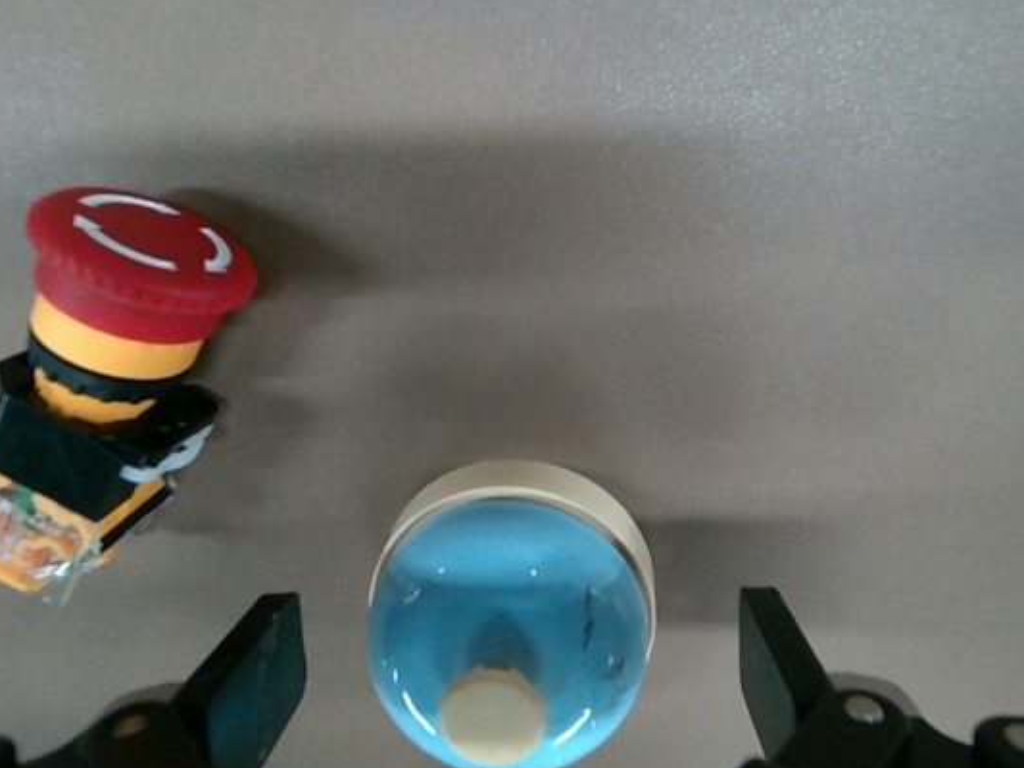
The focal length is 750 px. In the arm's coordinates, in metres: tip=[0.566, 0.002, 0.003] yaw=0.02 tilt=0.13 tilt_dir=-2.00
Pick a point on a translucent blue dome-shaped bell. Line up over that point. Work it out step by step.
Translucent blue dome-shaped bell: at (508, 632)
Going straight down, the gripper lands at: (520, 603)
Gap right in the image ~ 0.001 m
Gap up in the image ~ 0.010 m (measured in the arm's xy plane; from this camera angle, the point appears below the landing spot)
Image right, in the arm's axes = (cos(yaw), sin(yaw)) = (cos(0.02), sin(0.02)) = (1.000, 0.020)
Image up, in the arm's axes = (-sin(yaw), cos(yaw)) = (-0.020, 1.000)
Move = gap right * image right + gap up * image up = 0.001 * (1.000, 0.020) + 0.010 * (-0.020, 1.000) = (0.001, 0.010) m
Goal = tip + move = (0.566, 0.002) + (0.001, 0.010) = (0.567, 0.012) m
Distance to move = sqrt(0.001**2 + 0.010**2) = 0.010 m
Lined up to begin with (within 0.02 m)? 0.010 < 0.02, so yes
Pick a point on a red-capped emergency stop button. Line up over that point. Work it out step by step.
Red-capped emergency stop button: at (104, 360)
Going straight down, the gripper lands at: (520, 603)
Gap right in the image ~ -0.071 m
Gap up in the image ~ 0.061 m
Image right, in the arm's axes = (cos(yaw), sin(yaw)) = (cos(0.02), sin(0.02)) = (1.000, 0.020)
Image up, in the arm's axes = (-sin(yaw), cos(yaw)) = (-0.020, 1.000)
Move = gap right * image right + gap up * image up = -0.071 * (1.000, 0.020) + 0.061 * (-0.020, 1.000) = (-0.072, 0.060) m
Goal = tip + move = (0.566, 0.002) + (-0.072, 0.060) = (0.494, 0.062) m
Distance to move = sqrt((-0.072)**2 + 0.060**2) = 0.094 m
Lined up to begin with (within 0.02 m)? 0.094 >= 0.02, so no
